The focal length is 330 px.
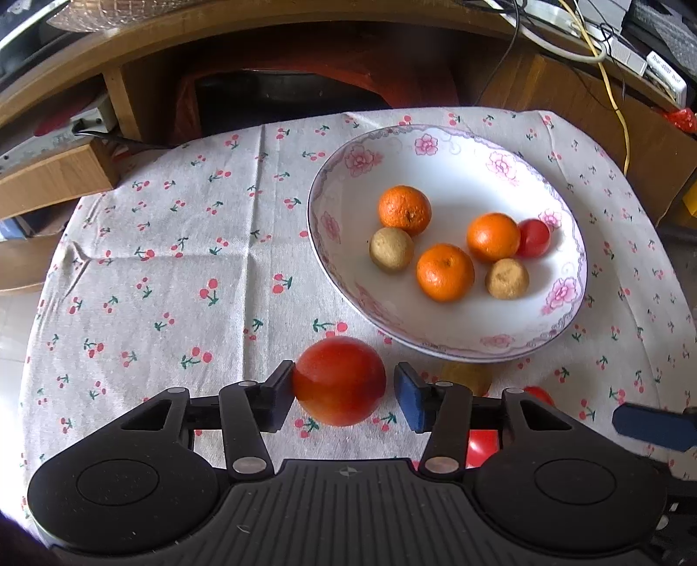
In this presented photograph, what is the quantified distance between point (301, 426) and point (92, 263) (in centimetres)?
20.1

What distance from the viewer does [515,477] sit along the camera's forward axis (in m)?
0.05

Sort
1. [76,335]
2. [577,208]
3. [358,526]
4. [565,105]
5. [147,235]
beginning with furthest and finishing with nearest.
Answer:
[565,105]
[577,208]
[147,235]
[76,335]
[358,526]

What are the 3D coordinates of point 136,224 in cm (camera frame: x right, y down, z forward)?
(-16.7, -5.5, 21.4)

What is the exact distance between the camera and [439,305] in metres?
0.18

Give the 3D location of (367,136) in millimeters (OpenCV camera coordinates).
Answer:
(14, -113, 215)

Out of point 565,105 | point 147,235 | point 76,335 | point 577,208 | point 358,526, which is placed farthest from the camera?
point 565,105

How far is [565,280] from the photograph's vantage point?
0.17 metres

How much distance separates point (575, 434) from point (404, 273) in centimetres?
14.0

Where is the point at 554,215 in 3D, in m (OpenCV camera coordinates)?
(0.151, -0.057, 0.198)

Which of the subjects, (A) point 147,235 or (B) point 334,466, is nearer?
(B) point 334,466

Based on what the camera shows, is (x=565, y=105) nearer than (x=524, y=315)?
No

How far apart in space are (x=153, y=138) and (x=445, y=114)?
0.950 feet

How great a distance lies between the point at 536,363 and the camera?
17.6cm

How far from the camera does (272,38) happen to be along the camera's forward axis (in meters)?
0.28

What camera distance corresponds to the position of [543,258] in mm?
196

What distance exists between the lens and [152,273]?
19.3cm

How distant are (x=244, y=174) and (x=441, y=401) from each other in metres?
0.22

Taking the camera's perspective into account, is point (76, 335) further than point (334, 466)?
Yes

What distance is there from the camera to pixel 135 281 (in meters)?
0.19

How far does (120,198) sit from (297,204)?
0.553ft

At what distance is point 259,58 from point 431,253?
27.8 centimetres

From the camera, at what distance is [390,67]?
291mm
